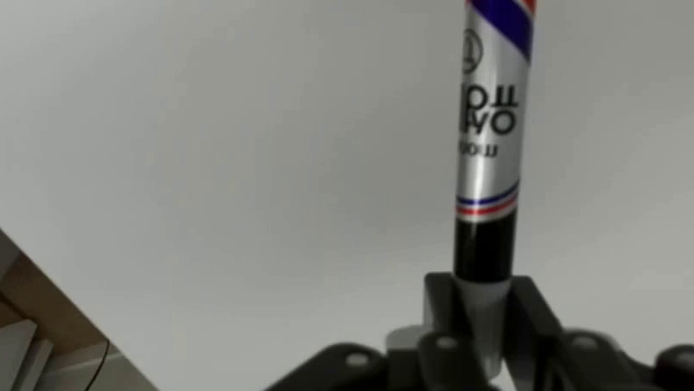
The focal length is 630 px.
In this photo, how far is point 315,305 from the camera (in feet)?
1.439

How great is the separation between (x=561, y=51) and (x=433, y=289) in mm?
212

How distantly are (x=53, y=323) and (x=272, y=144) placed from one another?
1495 mm

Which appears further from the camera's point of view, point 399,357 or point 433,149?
point 433,149

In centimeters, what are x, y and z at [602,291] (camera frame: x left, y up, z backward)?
(-16.9, -6.4, -40.9)

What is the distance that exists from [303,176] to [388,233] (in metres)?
0.065

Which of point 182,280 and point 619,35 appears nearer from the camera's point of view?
point 619,35

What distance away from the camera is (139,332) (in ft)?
1.552

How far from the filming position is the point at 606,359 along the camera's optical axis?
11.9 centimetres

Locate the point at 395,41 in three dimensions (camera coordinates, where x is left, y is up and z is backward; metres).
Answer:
(-0.025, 0.078, -0.329)

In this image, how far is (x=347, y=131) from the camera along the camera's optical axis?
0.362 metres

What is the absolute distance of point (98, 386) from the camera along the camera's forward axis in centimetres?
153.3

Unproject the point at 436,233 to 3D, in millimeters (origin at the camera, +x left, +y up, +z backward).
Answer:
(-56, -24, -394)

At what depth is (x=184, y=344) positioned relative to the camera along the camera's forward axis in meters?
0.476

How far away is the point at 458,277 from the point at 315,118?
0.710 feet

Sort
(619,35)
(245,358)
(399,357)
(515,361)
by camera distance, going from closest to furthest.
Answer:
(399,357) < (515,361) < (619,35) < (245,358)

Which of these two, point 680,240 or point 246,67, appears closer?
point 246,67

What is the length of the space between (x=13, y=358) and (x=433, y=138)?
5.149 ft

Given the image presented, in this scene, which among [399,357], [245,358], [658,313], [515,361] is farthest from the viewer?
[245,358]

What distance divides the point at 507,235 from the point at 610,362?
0.042m

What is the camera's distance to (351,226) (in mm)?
398

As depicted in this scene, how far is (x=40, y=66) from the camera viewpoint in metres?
0.358

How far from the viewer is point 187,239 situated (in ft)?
1.368
